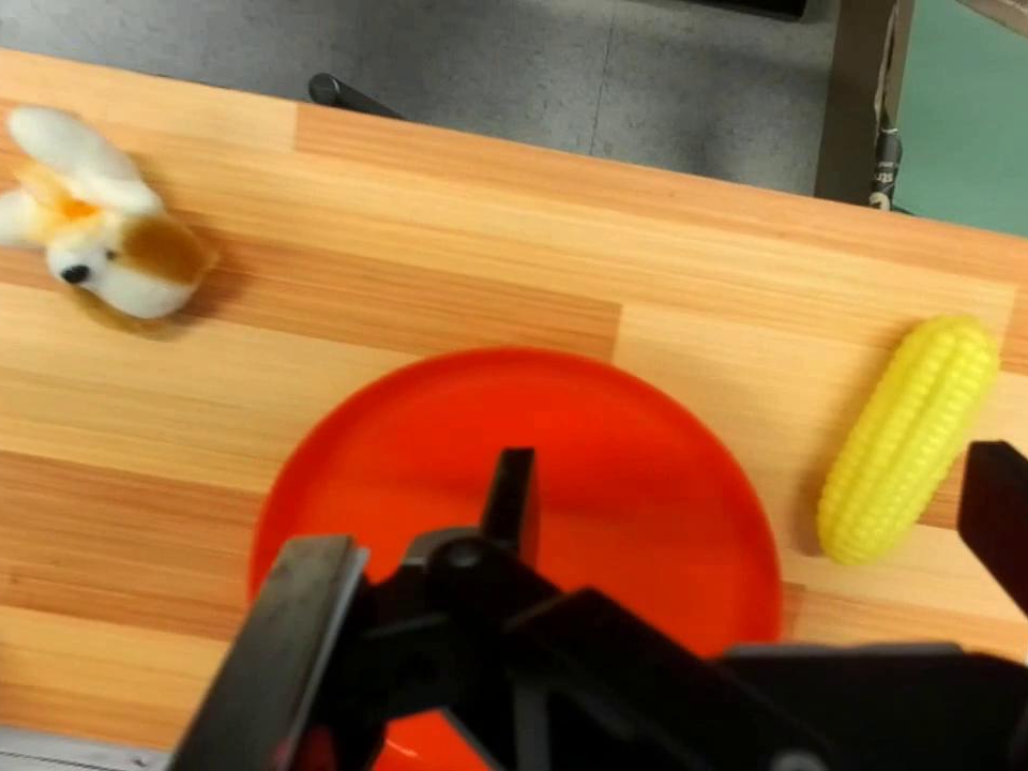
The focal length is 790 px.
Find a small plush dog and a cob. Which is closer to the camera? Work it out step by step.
Small plush dog: at (85, 212), depth: about 24.2 cm
Cob: at (907, 437), depth: about 27.0 cm
Comparison: 24.2 < 27.0
Answer: small plush dog
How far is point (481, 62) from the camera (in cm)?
79.4
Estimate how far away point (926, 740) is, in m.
0.082
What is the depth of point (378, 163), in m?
0.269
